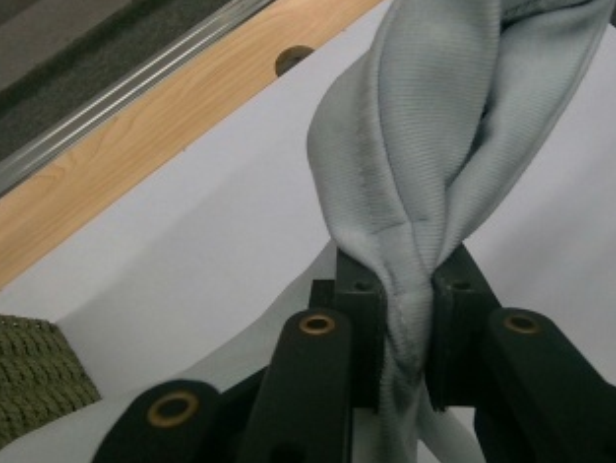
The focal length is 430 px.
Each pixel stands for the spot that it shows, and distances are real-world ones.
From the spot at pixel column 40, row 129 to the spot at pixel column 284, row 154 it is 1.106 m.
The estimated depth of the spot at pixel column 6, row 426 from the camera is 0.268 m.
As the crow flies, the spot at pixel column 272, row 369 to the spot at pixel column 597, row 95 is 0.437 m.
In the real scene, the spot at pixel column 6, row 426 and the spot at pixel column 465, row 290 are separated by 0.299 m, point to point.
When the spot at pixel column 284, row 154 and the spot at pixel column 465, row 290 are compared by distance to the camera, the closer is the spot at pixel column 465, row 290.
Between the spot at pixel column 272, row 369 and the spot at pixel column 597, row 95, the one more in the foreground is the spot at pixel column 272, row 369.
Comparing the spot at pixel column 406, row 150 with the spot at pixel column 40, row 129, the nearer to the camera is the spot at pixel column 406, row 150.
